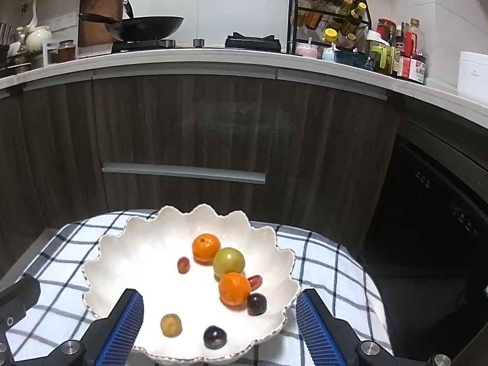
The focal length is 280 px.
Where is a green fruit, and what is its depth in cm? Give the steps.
Location: (228, 262)
Opposite edges: (212, 265), (243, 257)
Apparent size = √((243 − 212)² + (265 − 257)²) = 32 px
Real size ≈ 4.6 cm
Distance from the camera = focal length × real size ÷ apparent size = 280 × 4.6 ÷ 32 = 40.2 cm
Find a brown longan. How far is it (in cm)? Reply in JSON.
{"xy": [170, 325], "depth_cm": 31.3}
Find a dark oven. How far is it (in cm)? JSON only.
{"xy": [452, 231], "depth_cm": 43.1}
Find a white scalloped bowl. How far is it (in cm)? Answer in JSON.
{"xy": [113, 267], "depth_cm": 38.0}
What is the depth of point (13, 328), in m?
0.290
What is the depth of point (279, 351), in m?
0.311
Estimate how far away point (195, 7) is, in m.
1.027
